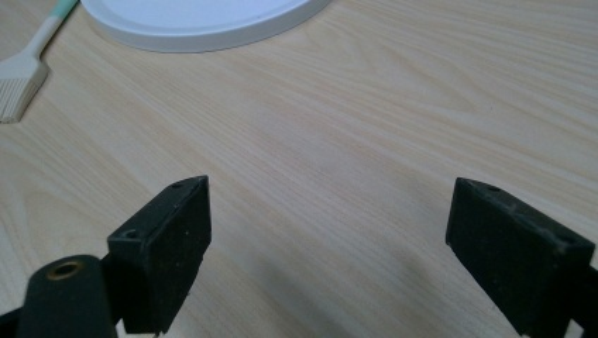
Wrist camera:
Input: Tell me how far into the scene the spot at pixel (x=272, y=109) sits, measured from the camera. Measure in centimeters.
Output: About 16.4 centimeters.
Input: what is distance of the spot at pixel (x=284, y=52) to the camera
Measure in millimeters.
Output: About 190 millimeters.
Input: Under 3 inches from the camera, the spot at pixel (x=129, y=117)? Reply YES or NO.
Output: NO.
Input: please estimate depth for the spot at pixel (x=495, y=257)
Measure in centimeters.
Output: About 7.4 centimeters.
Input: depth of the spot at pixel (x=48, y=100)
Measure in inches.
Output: About 7.1 inches.
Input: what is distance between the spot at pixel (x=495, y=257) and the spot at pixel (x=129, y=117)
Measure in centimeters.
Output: About 17.7 centimeters.
